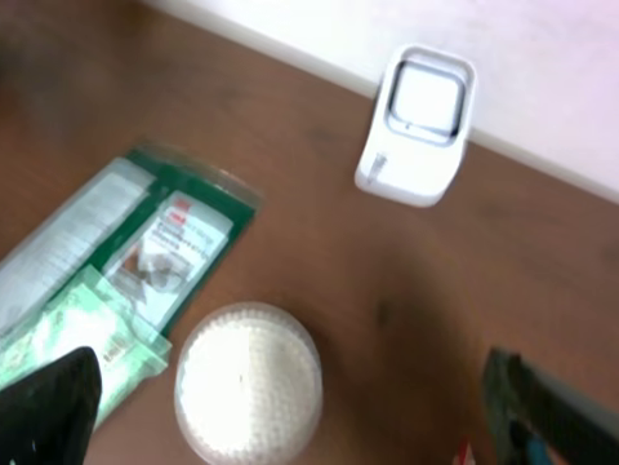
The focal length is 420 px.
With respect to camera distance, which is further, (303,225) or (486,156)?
(486,156)

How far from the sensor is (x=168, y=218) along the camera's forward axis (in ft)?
1.143

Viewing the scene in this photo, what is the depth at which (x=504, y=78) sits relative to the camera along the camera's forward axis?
1.469 feet

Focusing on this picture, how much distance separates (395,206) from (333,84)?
0.612 feet

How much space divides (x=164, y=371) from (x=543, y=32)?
447 millimetres

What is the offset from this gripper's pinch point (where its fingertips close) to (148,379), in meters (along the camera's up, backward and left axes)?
(-0.070, -0.196, 0.109)

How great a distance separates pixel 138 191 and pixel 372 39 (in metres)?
0.307

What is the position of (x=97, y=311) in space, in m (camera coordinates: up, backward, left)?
(-0.055, -0.280, 0.146)

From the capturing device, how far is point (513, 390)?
81 mm

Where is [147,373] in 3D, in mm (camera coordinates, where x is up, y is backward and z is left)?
(-100, -290, 115)

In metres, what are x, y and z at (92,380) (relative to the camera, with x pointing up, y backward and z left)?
(-0.033, -0.090, 0.049)

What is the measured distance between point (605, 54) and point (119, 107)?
0.473 m

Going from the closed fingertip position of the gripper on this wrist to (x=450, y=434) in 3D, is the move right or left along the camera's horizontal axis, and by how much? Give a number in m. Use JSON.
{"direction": "right", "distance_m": 0.110}

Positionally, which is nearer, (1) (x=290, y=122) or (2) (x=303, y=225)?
(2) (x=303, y=225)

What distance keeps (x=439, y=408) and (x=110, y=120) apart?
39.8 cm

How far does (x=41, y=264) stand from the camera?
0.996 ft

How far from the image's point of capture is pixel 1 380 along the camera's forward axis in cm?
23.8

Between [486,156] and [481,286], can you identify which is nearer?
[481,286]

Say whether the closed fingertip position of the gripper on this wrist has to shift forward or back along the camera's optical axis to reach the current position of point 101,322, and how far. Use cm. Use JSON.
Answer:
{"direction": "forward", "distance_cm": 18.2}

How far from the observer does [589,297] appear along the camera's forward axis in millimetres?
413

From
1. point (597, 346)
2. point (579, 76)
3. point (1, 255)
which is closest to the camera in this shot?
point (1, 255)

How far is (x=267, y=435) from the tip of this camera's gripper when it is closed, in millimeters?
139

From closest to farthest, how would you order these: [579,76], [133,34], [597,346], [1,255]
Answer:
[1,255], [597,346], [579,76], [133,34]

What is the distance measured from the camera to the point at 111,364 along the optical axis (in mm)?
265

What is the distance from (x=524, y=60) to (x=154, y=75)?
0.391 metres

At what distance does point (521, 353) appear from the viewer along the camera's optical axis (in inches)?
14.37

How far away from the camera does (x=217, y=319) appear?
324 mm
